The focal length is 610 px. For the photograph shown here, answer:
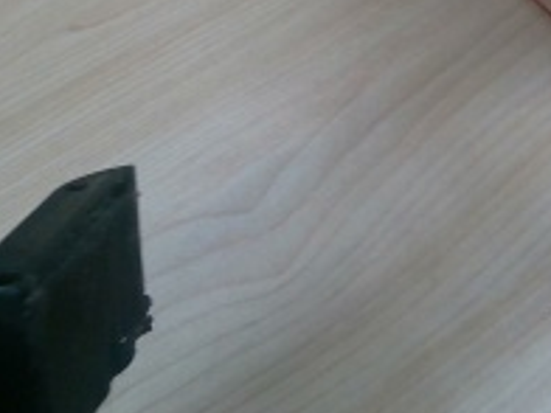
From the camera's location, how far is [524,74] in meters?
0.216

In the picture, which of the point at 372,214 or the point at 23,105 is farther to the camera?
the point at 23,105

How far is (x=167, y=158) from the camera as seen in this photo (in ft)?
0.748

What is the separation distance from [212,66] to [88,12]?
0.203 feet

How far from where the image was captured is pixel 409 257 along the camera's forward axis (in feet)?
0.663

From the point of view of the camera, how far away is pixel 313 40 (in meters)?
0.234

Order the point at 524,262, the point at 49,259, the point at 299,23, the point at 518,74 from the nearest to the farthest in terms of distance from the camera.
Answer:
the point at 49,259
the point at 524,262
the point at 518,74
the point at 299,23

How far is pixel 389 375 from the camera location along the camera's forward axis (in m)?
0.192

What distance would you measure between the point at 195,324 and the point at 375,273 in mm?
62

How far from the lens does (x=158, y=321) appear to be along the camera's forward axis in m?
0.209

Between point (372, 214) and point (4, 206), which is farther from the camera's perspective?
point (4, 206)

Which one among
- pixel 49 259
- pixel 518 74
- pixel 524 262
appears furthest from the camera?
pixel 518 74

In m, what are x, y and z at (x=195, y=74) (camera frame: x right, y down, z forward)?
(-0.031, -0.051, 0.237)

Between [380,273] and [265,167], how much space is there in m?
0.056

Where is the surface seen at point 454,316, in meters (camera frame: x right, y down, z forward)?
(0.057, 0.035, 0.194)

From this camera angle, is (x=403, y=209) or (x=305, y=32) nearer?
(x=403, y=209)

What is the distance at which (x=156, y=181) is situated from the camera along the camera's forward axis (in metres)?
0.226

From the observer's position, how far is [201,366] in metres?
0.202

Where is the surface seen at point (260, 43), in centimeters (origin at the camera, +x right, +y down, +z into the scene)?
(-0.6, -6.4, 23.7)

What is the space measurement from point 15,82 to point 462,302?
0.192 m

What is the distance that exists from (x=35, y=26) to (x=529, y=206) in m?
0.208

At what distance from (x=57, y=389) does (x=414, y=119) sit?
17.1 cm

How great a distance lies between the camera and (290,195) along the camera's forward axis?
0.707 feet
